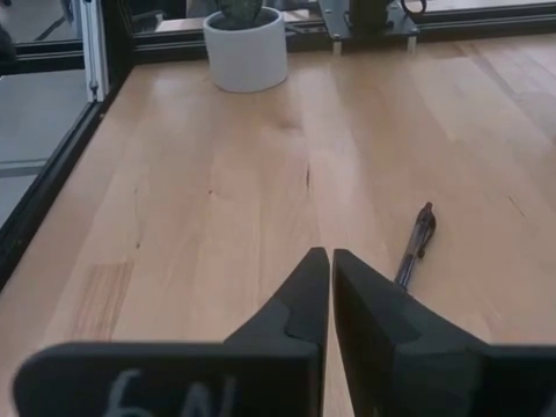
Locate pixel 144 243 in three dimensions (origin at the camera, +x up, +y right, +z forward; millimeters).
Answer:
(-28, -106, 301)

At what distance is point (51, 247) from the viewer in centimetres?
30.8

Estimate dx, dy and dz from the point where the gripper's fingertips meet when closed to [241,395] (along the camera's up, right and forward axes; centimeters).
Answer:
(0.1, -1.9, -7.4)

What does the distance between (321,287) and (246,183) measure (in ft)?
0.893

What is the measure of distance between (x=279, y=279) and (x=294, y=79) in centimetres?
31.2

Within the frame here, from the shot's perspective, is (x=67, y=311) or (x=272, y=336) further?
(x=67, y=311)

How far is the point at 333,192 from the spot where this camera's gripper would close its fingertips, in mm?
221

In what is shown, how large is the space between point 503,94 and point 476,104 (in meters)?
0.043

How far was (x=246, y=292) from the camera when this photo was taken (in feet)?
0.852

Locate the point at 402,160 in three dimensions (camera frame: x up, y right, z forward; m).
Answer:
(0.046, 0.118, 0.347)

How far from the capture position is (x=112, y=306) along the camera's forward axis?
26.2cm

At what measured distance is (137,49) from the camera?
0.554m

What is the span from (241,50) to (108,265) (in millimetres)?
292

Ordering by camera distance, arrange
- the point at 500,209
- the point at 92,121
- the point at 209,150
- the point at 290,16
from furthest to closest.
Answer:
the point at 290,16 > the point at 92,121 > the point at 209,150 > the point at 500,209

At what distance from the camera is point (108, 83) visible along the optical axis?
499 millimetres

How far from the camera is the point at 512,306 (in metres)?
0.231

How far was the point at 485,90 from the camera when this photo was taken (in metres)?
0.427

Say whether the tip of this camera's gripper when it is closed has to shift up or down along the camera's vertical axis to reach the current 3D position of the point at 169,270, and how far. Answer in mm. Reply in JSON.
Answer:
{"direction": "down", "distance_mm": 28}

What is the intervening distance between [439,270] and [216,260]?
162mm

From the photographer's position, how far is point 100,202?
34.4 cm

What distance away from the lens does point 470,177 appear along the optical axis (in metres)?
0.322

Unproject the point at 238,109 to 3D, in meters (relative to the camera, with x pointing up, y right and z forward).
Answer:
(0.117, -0.047, 0.443)

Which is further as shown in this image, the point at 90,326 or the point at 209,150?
the point at 209,150

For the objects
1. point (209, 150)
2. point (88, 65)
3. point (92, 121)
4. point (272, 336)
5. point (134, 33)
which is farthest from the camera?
point (134, 33)

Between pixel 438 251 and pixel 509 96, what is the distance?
0.864ft

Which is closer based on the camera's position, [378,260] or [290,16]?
[378,260]

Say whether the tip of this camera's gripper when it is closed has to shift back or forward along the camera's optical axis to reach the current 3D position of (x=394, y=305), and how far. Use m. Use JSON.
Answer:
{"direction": "back", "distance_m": 0.039}
